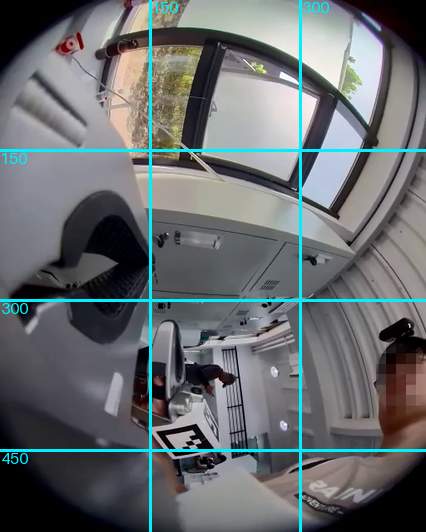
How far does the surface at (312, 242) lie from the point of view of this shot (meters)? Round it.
0.32 metres
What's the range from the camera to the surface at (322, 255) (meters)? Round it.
0.36 metres
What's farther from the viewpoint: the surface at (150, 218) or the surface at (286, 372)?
the surface at (286, 372)
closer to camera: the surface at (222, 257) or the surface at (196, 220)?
the surface at (196, 220)
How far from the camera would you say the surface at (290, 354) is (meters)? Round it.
4.49 metres
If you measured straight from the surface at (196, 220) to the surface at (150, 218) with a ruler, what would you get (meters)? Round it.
0.10 metres
